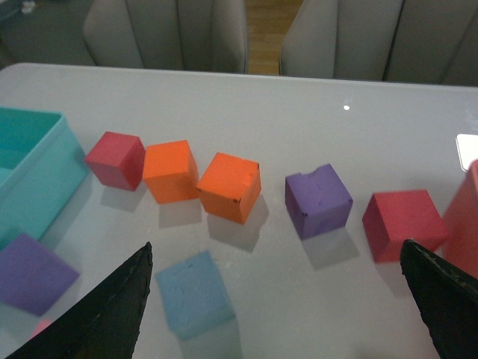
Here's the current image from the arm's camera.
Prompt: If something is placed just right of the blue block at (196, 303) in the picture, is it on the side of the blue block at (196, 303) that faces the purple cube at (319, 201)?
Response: Yes.

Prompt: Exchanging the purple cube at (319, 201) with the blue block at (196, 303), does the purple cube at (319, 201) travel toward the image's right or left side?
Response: Left.

